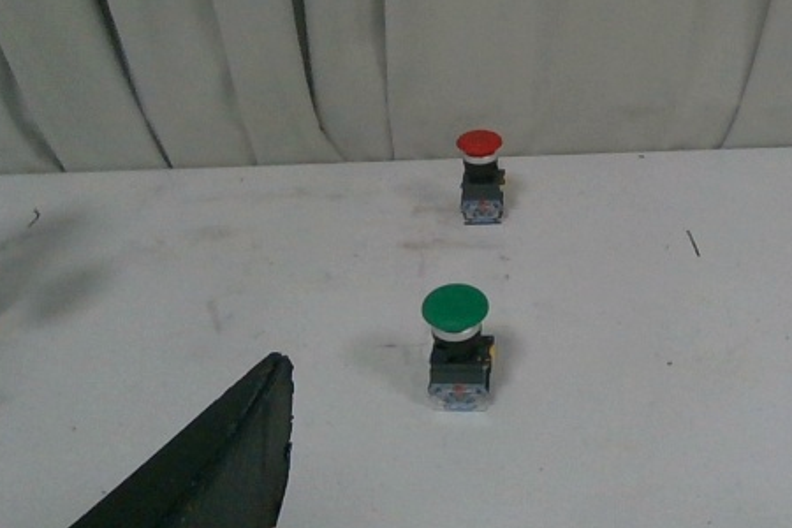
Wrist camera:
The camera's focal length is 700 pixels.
<question>how far in front of the tool tip is the green button at <453, 308>, along the approach
Roughly is fine.</question>
<answer>239mm</answer>
<question>For the green button at <453, 308>, what's the left/right correction for the gripper? Roughly is fine.</question>
<answer>left by 33mm</answer>
